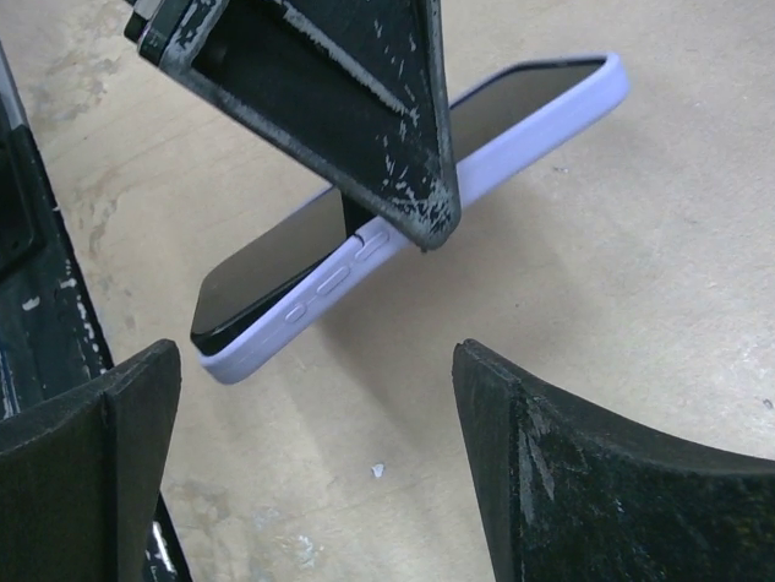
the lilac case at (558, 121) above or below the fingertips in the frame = Above
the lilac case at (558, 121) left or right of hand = Right
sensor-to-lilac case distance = 14.0 cm
